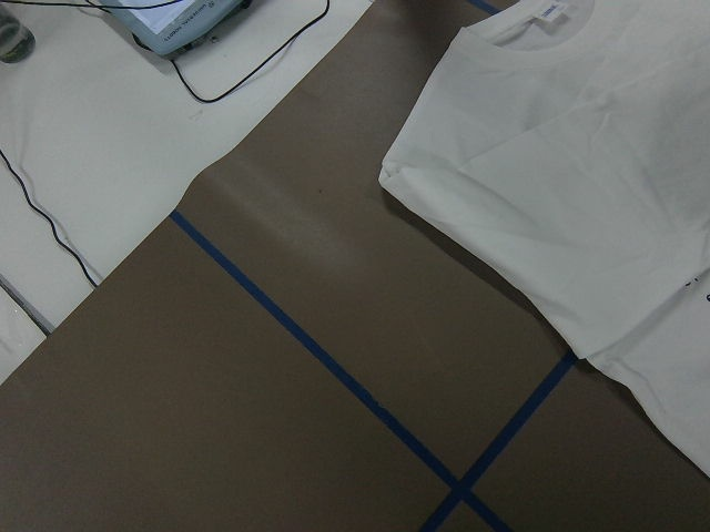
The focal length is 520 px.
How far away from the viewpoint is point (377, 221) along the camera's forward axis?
1.673 feet

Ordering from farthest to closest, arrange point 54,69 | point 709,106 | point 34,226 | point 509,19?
point 54,69, point 34,226, point 509,19, point 709,106

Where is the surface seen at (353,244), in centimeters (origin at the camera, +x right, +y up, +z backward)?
(-0.2, 2.4, -50.7)

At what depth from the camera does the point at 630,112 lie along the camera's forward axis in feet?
1.617

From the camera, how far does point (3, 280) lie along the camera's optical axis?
0.706 m

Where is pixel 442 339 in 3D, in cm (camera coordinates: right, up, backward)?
(7.7, -6.3, -46.0)

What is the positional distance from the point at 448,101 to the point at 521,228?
16.0cm

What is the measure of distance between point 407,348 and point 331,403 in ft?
0.277

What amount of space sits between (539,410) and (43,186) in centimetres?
72.4

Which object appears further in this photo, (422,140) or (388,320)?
(422,140)

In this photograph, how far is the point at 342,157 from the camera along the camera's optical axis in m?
0.542

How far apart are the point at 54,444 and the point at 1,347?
250 millimetres

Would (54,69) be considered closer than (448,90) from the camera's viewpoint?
No

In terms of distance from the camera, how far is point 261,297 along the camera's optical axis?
50.8cm

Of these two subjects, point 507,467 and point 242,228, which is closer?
point 507,467

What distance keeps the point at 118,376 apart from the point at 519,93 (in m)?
0.493

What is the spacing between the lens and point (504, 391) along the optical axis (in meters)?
0.435

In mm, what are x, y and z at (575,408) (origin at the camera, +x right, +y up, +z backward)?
(179, -114, -420)

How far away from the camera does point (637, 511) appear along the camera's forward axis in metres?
0.389

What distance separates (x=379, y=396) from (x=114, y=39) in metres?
0.721

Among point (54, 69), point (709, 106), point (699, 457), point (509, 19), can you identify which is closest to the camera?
point (699, 457)

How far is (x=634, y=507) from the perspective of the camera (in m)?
0.390

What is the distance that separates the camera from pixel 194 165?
708mm
